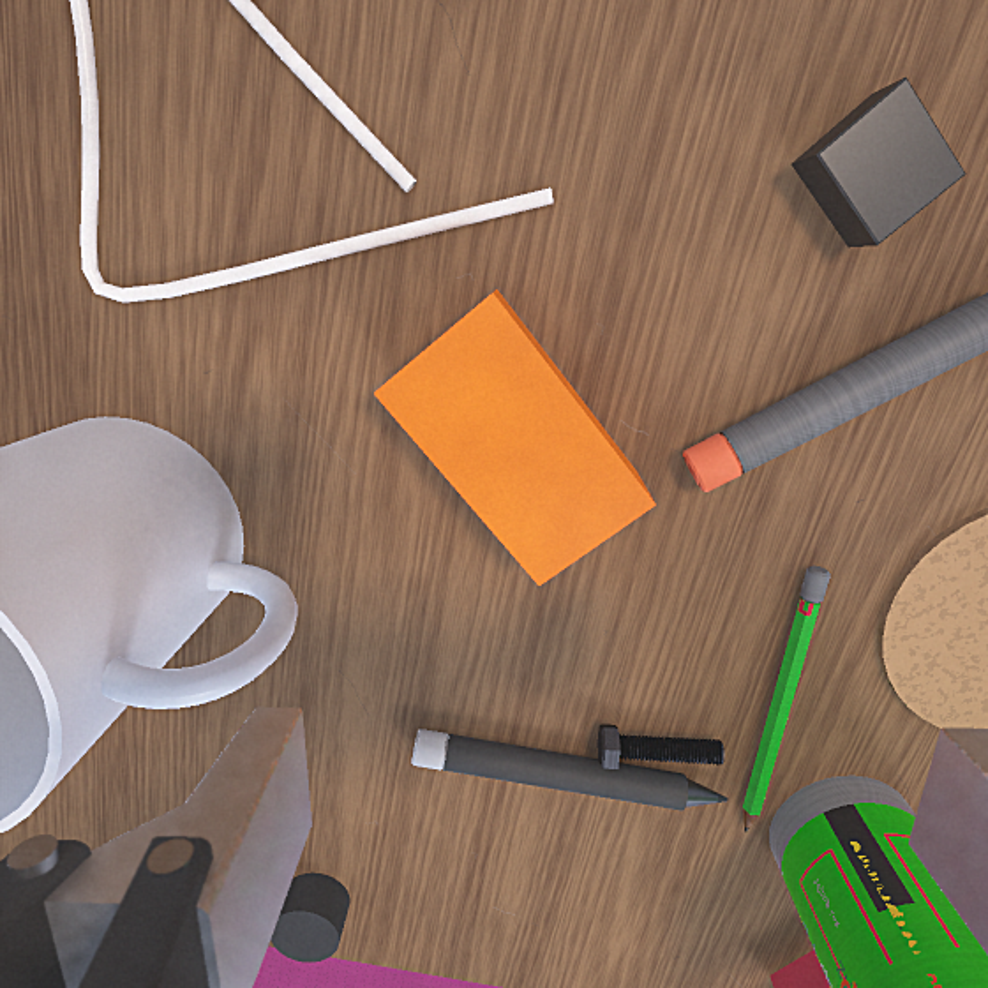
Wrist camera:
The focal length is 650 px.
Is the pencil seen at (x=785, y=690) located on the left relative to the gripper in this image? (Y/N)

N

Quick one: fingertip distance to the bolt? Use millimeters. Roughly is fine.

174

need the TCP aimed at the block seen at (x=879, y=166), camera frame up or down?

up

